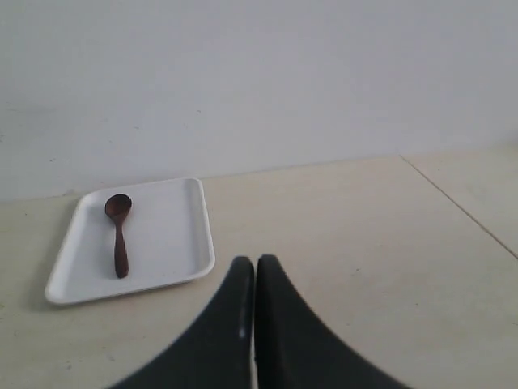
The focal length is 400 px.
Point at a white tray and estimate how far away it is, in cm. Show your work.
Position in the image: (166, 230)
Edge pixels: (60, 251), (208, 224)
Apparent span = √((208 - 60)² + (251 - 224)²) = 150 px
True span ≈ 19.5 cm
Depth = focal length · true span / apparent span = 400 · 19.5 / 150 = 52.0 cm
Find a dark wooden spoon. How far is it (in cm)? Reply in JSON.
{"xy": [117, 207], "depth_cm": 61.2}
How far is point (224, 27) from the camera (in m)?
0.583
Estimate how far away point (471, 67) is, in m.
0.666
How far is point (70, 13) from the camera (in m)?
0.550
